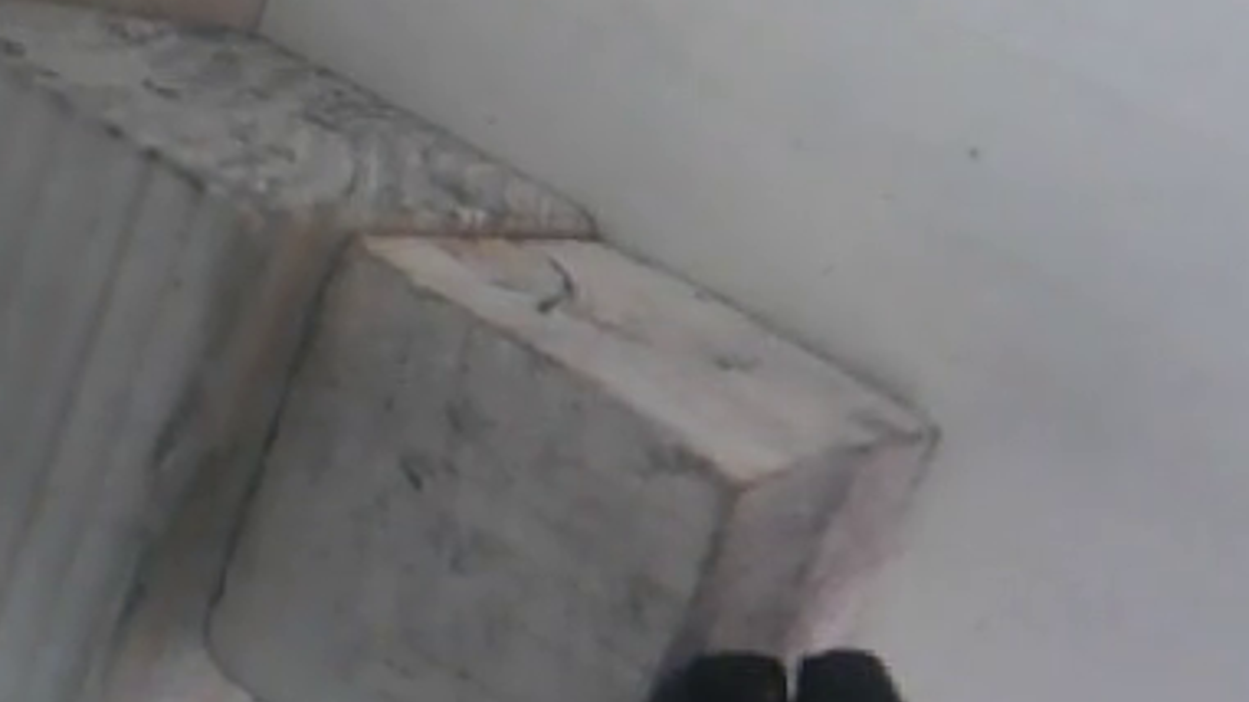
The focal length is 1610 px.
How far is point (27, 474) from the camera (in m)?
0.126
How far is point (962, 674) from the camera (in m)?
0.146
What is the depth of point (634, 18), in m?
0.157
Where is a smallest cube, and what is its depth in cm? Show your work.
Pixel: (522, 552)
Opposite edges: (296, 378), (707, 653)
Span in the image = sqrt((707 - 296)^2 + (653 - 378)^2) = 495 px
Actual span: about 3.9 cm
Distance = focal length * actual span / span in the image = 1610 * 3.9 / 495 = 12.7 cm
